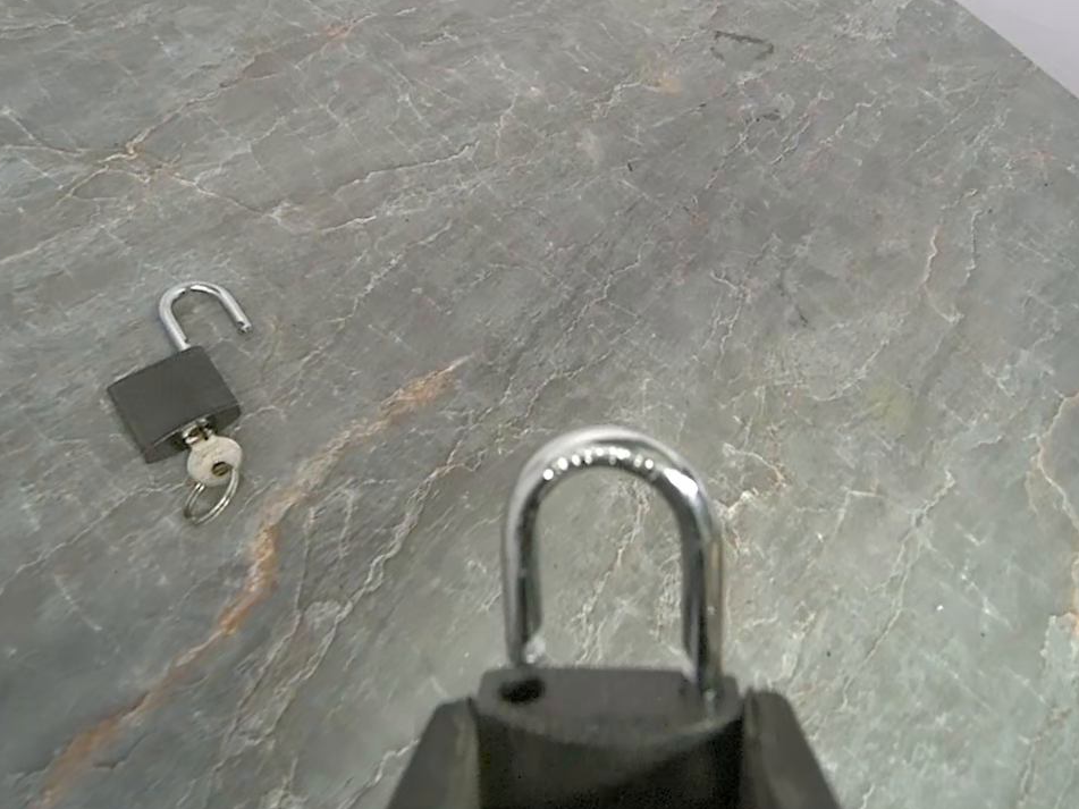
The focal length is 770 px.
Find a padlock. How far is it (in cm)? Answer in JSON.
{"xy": [607, 747], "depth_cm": 8.2}
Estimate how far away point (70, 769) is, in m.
0.204
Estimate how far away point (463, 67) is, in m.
0.411
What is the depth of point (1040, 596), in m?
0.306
